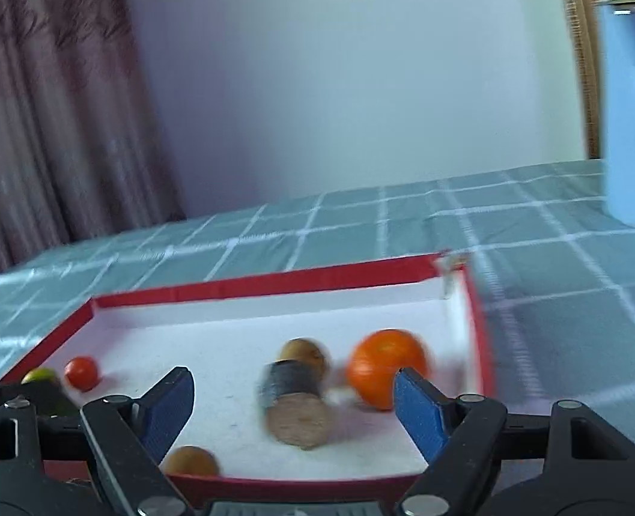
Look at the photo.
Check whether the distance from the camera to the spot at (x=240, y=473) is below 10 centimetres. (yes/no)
No.
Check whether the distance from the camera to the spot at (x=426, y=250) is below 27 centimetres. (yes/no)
No.
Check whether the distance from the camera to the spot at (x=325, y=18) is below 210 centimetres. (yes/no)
Yes.
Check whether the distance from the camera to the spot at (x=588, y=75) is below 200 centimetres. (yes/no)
Yes.
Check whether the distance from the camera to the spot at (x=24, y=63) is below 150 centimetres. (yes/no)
Yes.
